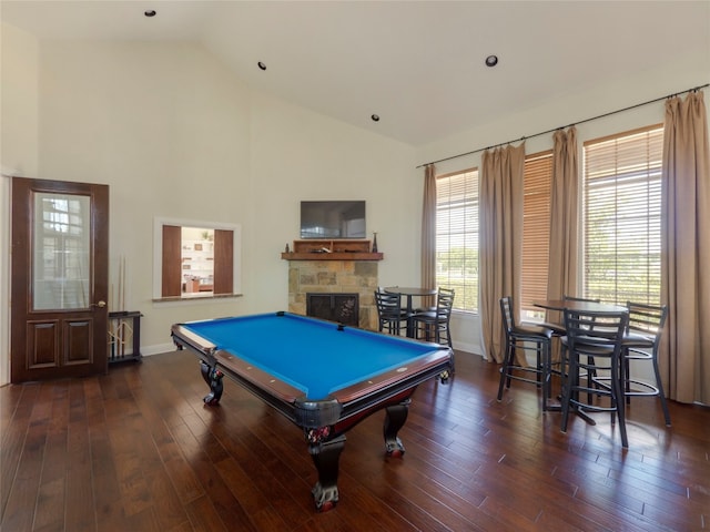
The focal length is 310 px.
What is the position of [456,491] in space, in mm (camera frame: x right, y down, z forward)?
(606, 1348, 1851)

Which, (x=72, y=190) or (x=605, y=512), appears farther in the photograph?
(x=72, y=190)

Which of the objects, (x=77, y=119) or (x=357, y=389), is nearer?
(x=357, y=389)

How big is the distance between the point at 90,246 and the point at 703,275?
6513 mm

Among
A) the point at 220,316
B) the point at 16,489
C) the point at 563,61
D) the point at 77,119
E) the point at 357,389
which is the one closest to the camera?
the point at 357,389

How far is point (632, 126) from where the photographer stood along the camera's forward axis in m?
3.32

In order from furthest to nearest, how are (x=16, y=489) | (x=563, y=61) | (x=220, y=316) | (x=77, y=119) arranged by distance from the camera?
(x=220, y=316) > (x=77, y=119) > (x=563, y=61) > (x=16, y=489)

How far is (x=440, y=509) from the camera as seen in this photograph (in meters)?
1.72

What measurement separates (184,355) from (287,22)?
465 centimetres

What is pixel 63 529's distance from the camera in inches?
61.7

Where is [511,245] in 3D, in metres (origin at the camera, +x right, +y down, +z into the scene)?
(2.10, -0.27, 4.15)

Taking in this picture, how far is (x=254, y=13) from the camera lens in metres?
3.82

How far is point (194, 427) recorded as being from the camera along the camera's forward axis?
2561 millimetres

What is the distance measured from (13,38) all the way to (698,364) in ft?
26.4

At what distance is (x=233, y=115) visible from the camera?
5.32 m

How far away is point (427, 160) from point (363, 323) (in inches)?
122

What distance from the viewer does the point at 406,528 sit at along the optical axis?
160 cm

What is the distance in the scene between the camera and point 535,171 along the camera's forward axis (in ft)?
13.5

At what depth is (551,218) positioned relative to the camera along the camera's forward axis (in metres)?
3.82

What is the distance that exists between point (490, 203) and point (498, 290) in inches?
48.6

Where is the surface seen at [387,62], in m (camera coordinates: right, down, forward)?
(0.42, -2.60, 3.96)

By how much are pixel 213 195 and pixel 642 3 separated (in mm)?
5524

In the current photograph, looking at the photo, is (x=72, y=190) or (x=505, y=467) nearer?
(x=505, y=467)
